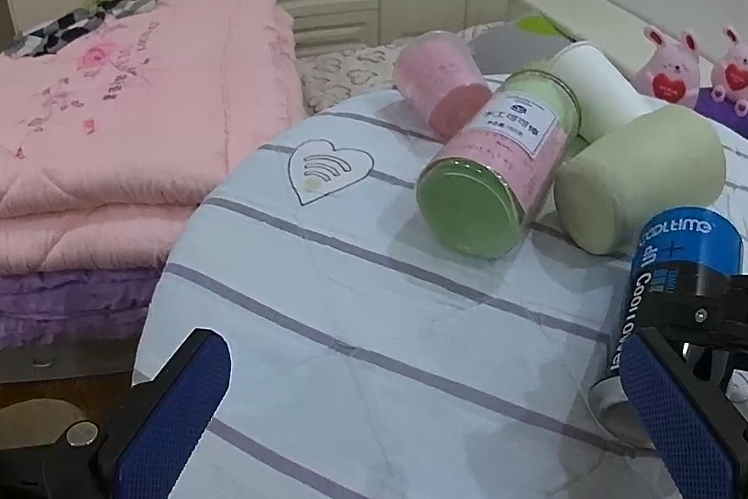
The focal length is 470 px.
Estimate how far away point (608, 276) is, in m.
0.262
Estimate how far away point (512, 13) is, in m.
1.609
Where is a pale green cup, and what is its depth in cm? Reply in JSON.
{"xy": [643, 180], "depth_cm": 24.3}
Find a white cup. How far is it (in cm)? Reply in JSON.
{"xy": [597, 88], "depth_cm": 32.9}
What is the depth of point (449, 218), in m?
0.263
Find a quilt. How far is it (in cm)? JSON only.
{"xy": [356, 306], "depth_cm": 23.9}
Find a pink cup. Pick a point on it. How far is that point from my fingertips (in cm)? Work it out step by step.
Where the fingertips would meet: pixel (420, 319), depth ≈ 13.1 cm
Pink cup: pixel (440, 80), depth ≈ 33.8 cm
Forward = object depth − fingertip depth = 33.8 − 13.1 = 20.7 cm
Right of the fingertips ≈ 1.4 cm
Down from the fingertips ≈ -11.9 cm
Total distance = √(forward² + right² + down²) = √(20.7² + 1.4² + (-11.9)²) = 23.9 cm
